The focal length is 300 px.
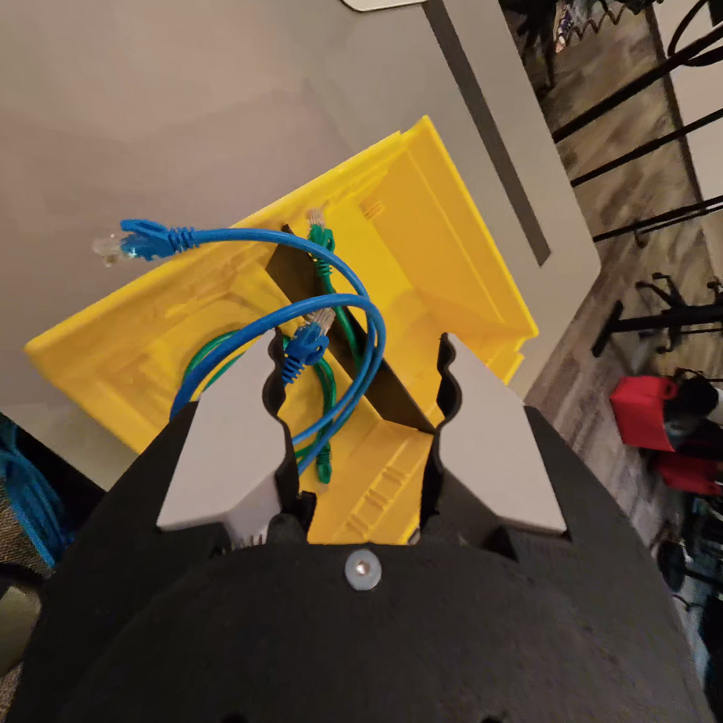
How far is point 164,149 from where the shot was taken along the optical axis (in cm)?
23.0

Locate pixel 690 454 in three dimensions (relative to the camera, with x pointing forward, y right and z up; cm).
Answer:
(232.6, 252.5, -71.5)

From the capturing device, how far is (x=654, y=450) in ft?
8.133

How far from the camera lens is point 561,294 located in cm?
51.4

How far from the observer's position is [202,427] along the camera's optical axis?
80 mm

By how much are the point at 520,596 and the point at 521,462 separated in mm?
31

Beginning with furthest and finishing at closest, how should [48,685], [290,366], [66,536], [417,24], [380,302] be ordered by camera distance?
[66,536]
[417,24]
[380,302]
[290,366]
[48,685]

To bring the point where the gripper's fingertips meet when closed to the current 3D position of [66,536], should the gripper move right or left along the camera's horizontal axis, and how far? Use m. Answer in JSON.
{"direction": "left", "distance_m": 0.487}

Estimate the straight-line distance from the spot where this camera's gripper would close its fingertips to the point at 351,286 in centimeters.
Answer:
15.2

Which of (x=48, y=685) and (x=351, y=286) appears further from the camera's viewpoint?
(x=351, y=286)

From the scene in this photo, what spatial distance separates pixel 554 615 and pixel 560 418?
83.05 inches

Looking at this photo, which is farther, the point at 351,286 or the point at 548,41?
the point at 548,41

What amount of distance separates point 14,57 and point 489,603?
0.360m

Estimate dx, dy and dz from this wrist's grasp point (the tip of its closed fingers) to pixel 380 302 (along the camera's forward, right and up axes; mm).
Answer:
(169, 19, 48)

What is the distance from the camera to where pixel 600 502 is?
2.52 inches

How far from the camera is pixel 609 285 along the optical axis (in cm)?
219.4

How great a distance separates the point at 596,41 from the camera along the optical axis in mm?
2227

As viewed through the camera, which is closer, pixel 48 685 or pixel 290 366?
pixel 48 685

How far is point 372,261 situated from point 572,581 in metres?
0.303

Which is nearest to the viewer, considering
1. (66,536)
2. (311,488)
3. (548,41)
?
(311,488)

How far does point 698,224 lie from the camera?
335.5cm

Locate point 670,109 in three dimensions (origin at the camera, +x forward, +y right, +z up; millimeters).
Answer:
(3032, 3092, 2516)

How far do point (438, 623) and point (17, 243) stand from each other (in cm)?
28.9

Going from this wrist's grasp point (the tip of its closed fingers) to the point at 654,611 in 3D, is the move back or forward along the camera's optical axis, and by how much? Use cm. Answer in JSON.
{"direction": "back", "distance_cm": 10.4}

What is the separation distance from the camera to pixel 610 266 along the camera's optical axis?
2207 mm

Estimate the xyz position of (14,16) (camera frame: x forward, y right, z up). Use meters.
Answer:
(0.192, -0.219, 0.218)

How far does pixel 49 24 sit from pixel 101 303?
0.231 m
